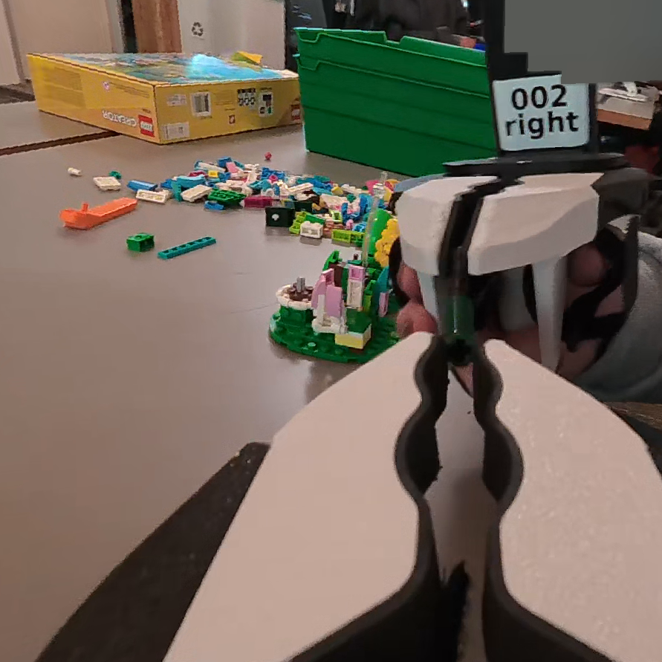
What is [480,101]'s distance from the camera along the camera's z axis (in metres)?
0.631

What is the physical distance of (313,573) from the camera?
7.3 cm

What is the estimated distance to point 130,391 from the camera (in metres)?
0.316

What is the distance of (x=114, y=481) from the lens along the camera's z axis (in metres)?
0.258

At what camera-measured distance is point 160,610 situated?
72mm

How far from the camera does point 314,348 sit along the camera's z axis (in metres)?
0.351

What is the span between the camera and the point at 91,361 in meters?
0.340

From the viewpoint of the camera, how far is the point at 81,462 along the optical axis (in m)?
0.269

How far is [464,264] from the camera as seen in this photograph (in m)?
0.143
